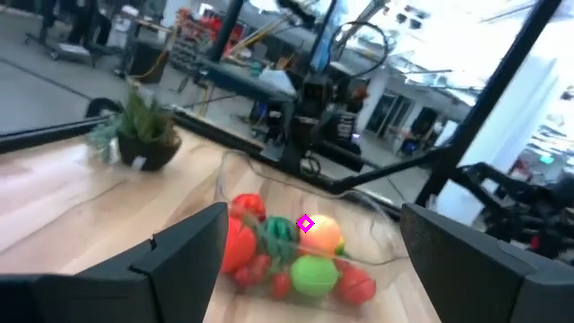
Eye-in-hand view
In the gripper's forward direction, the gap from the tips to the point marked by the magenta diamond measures 8.5 inches.
